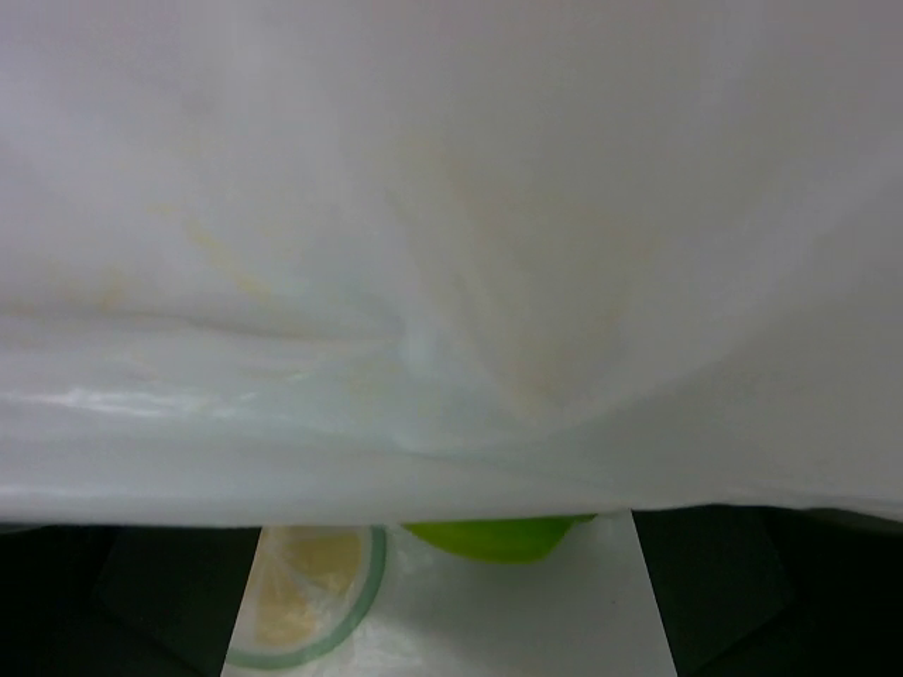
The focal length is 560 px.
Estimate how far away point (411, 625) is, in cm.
15.5
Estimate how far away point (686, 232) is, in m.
0.184
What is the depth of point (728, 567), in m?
0.087
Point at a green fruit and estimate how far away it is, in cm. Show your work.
Pixel: (497, 538)
Opposite edges: (500, 520), (502, 562)
Apparent span = sqrt((502 - 500)^2 + (562 - 520)^2) = 42 px
Real span: about 1.2 cm
Distance from the camera = focal length * real span / apparent span = 560 * 1.2 / 42 = 16.0 cm
